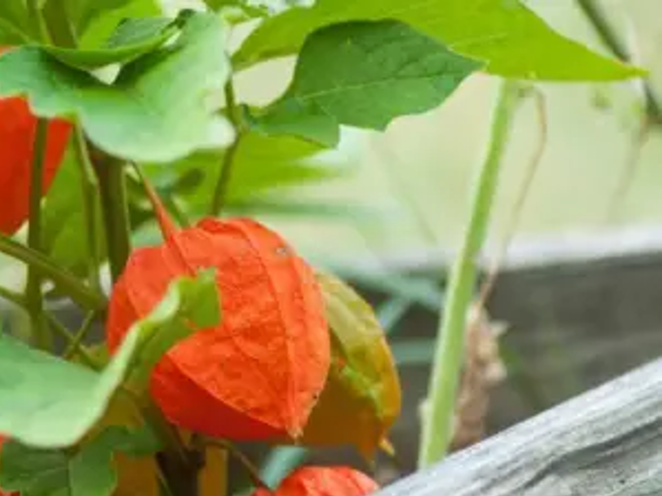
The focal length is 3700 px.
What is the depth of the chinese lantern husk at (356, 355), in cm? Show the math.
Edge pixels: (332, 275), (317, 446)
Physical size ≈ 4.3 cm
Size in pixels = √((332 − 317)² + (446 − 275)²) = 172 px
Distance from the camera = focal length × physical size / size in pixels = 3700 × 4.3 / 172 = 92.5 cm
